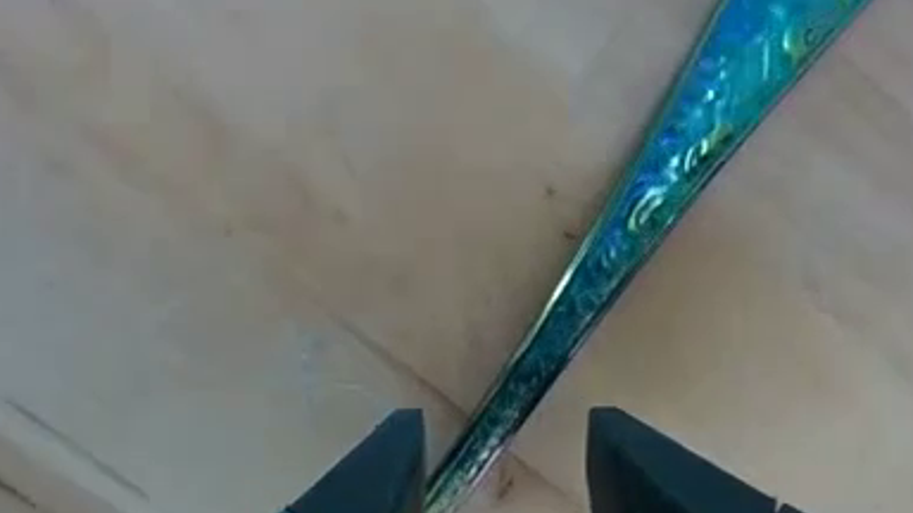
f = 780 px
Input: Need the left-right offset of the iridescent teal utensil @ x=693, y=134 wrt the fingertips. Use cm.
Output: Right 2.1 cm.
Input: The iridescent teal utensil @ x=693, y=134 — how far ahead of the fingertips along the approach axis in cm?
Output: Approx. 0.6 cm.
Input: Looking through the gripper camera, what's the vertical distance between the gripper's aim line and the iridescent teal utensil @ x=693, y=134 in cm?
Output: Up 4.3 cm.
